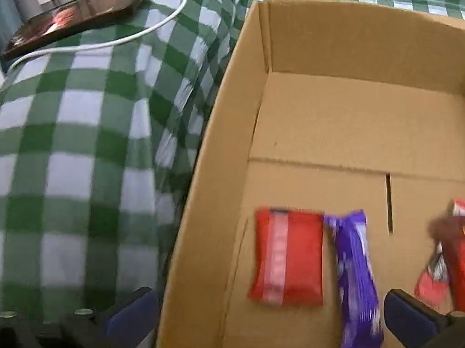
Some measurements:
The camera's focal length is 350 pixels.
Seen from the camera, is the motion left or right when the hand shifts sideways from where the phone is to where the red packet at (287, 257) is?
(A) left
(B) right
(B) right
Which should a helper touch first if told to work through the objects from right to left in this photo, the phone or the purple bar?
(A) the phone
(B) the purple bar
(B) the purple bar
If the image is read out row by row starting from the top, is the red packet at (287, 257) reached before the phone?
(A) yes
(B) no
(B) no
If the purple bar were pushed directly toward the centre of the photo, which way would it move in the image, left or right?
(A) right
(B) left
(B) left
